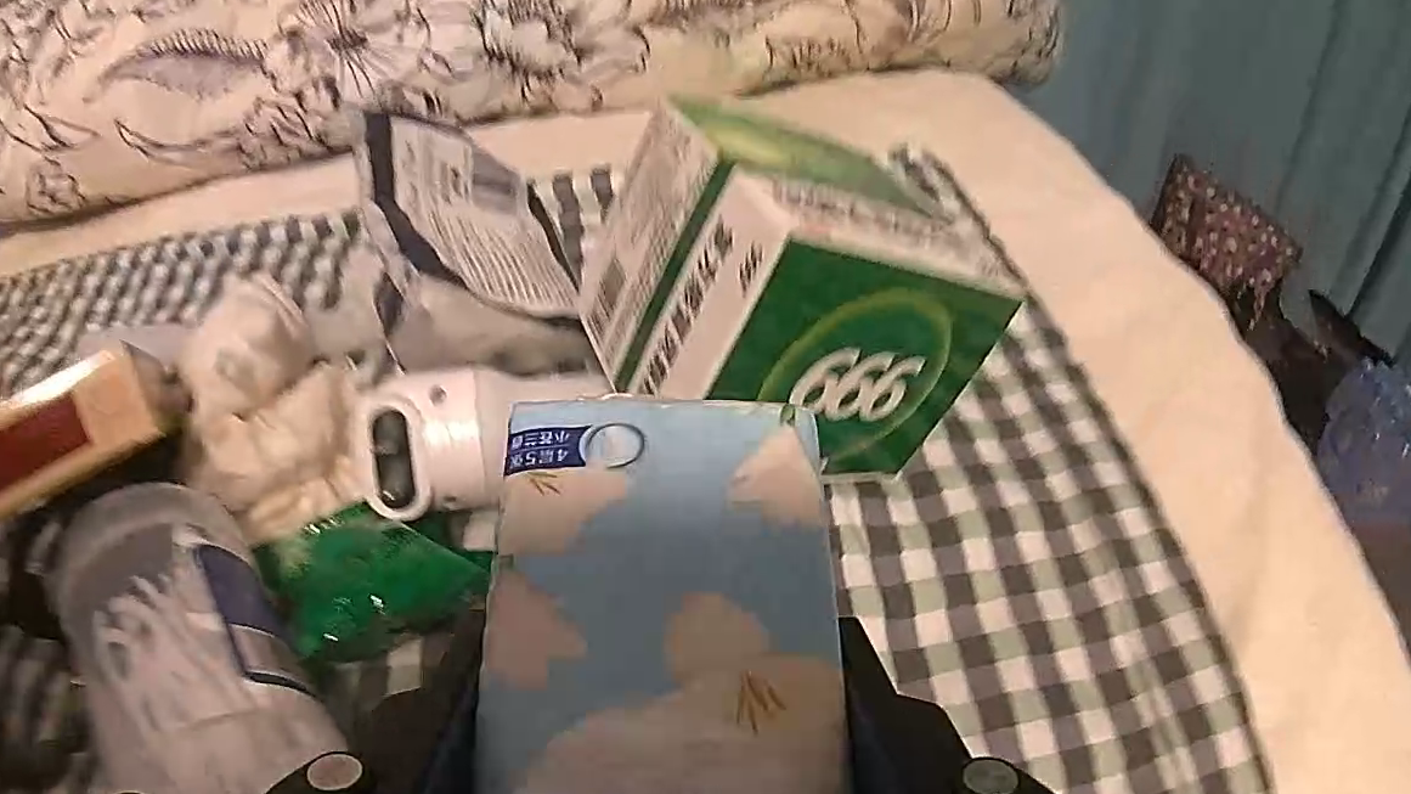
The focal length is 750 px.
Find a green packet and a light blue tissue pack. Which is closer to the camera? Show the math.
Green packet: at (356, 578), depth ≈ 18.2 cm
Light blue tissue pack: at (660, 721), depth ≈ 9.4 cm
Depths: 9.4 < 18.2
Closer to the camera: light blue tissue pack
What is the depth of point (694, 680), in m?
0.10
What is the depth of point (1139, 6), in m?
1.04
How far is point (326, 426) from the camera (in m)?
0.22
